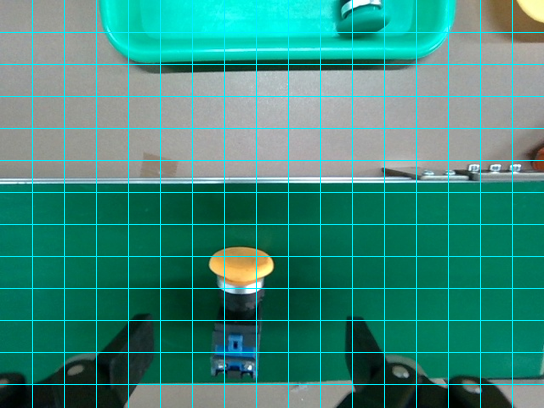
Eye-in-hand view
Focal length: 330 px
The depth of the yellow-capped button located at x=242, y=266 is 19.2 cm.
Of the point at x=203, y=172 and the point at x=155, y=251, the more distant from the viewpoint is the point at x=203, y=172.
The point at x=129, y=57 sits 23.9 cm from the camera.
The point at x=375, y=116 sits 27.3 cm from the camera.
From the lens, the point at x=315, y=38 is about 24.7 cm away.
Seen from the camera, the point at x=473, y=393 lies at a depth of 9.2 cm.
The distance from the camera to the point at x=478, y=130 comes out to 27.6 cm.
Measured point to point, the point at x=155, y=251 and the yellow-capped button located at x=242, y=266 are 6.8 cm apart.
